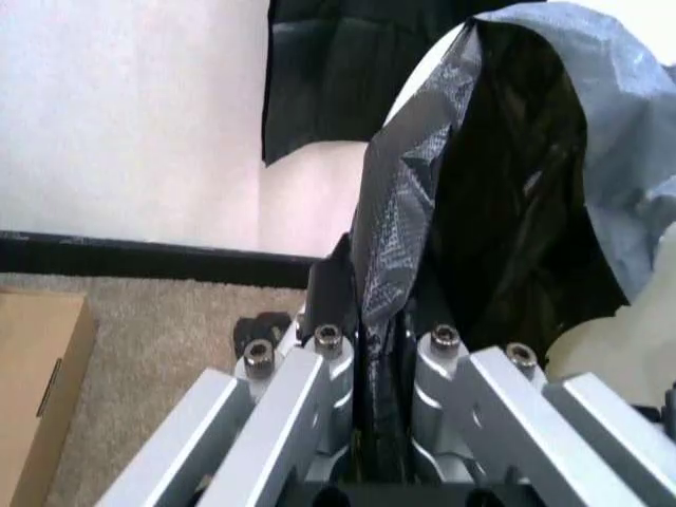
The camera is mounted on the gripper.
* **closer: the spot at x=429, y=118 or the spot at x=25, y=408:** spot at x=429, y=118
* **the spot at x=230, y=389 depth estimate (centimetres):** 7.6
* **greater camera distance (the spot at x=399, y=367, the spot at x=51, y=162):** spot at x=51, y=162
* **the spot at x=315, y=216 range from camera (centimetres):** 52.0
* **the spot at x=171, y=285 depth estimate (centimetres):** 51.1
